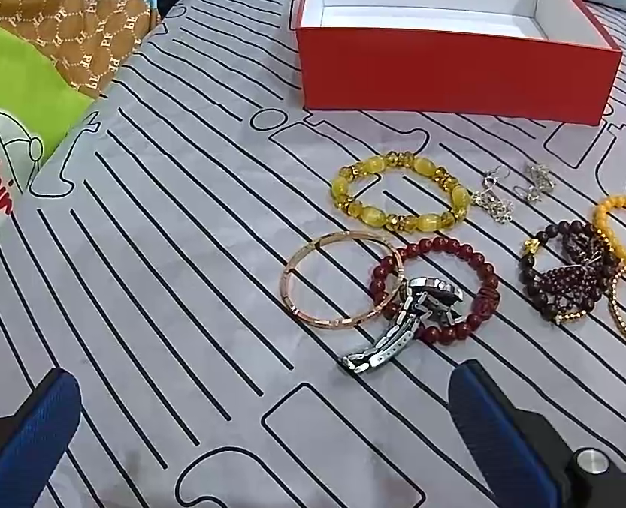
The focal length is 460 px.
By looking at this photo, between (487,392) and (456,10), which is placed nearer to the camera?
(487,392)

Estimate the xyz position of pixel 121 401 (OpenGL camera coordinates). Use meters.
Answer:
(-0.091, -0.072, -0.202)

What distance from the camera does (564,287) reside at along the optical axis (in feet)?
0.720

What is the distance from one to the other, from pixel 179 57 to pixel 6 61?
6.07 inches

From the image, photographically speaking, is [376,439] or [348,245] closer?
[376,439]

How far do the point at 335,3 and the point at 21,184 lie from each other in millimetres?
338

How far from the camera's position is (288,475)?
18.1 centimetres

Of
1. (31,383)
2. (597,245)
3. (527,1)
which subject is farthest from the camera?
(527,1)

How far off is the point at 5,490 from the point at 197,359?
0.151 meters

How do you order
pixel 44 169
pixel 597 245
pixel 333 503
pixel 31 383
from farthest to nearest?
pixel 44 169 > pixel 597 245 > pixel 31 383 > pixel 333 503

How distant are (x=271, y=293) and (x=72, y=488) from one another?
14.1cm

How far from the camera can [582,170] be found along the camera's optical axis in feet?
0.890

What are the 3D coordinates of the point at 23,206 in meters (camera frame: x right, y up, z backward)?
(-0.197, 0.031, -0.271)

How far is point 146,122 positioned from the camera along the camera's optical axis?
320 millimetres

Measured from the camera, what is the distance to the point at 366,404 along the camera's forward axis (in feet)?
0.655

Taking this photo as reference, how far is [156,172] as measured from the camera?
0.951 ft

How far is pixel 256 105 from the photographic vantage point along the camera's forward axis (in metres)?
0.323

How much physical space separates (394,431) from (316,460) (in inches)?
1.43

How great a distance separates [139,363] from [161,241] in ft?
0.248

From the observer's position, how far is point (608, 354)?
200 mm

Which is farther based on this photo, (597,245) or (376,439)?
(597,245)

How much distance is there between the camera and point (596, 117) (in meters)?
0.288

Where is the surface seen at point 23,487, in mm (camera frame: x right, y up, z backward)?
(-57, -49, -72)
